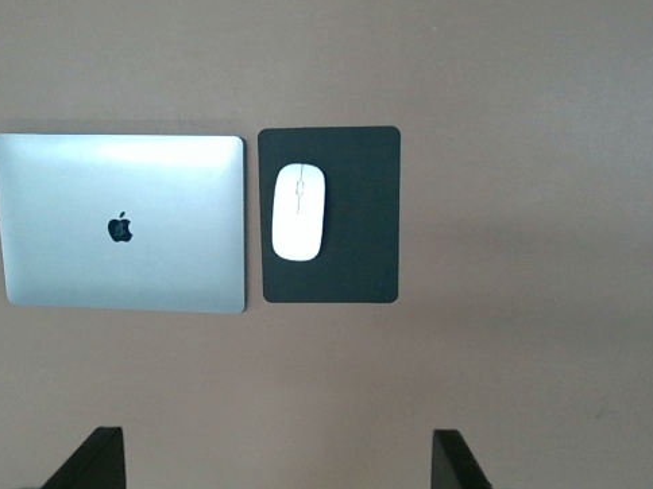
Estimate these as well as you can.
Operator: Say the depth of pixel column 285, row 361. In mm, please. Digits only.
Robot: 654
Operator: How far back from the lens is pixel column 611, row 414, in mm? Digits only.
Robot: 654
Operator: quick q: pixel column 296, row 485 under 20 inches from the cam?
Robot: no
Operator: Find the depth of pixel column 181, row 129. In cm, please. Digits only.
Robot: 61.0
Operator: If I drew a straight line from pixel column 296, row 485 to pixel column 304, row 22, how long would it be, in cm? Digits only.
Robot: 57.7
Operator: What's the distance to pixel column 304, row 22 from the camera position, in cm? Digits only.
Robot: 58.7
